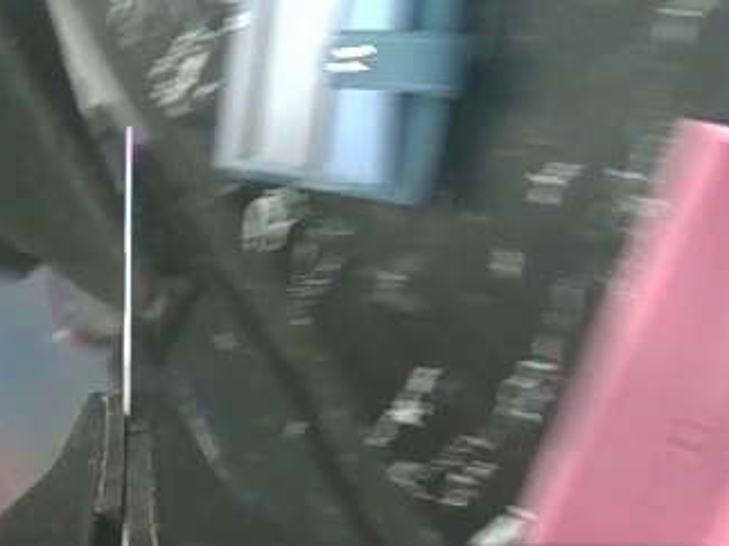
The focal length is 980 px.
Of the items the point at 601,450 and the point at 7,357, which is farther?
the point at 7,357

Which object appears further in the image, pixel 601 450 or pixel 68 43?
pixel 68 43

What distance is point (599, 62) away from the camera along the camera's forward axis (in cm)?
34.3

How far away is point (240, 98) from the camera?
1.524 feet

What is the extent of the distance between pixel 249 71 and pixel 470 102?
0.12 meters

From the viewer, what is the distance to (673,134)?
321mm

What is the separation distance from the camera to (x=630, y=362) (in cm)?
24.0

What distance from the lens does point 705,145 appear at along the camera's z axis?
22.6 centimetres

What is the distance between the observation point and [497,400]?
366 millimetres

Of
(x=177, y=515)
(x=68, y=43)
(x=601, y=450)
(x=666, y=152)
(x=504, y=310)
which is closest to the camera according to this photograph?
(x=177, y=515)

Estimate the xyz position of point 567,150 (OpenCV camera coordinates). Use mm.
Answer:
(65, -41, 351)

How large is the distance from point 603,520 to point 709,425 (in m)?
0.04

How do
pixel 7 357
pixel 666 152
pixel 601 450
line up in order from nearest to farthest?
pixel 601 450 → pixel 666 152 → pixel 7 357

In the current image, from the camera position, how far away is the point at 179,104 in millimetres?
568

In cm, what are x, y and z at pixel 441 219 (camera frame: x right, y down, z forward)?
(2.7, -2.1, 39.5)

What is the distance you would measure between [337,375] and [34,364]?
1.225 feet

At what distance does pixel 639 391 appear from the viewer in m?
0.25

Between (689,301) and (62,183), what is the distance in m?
0.14

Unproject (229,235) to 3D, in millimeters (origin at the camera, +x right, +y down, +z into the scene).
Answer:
(-73, -20, 517)

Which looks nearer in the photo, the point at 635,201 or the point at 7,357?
the point at 635,201

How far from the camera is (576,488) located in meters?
0.25

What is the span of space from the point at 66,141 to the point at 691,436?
0.557 ft

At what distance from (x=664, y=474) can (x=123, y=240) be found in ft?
0.49
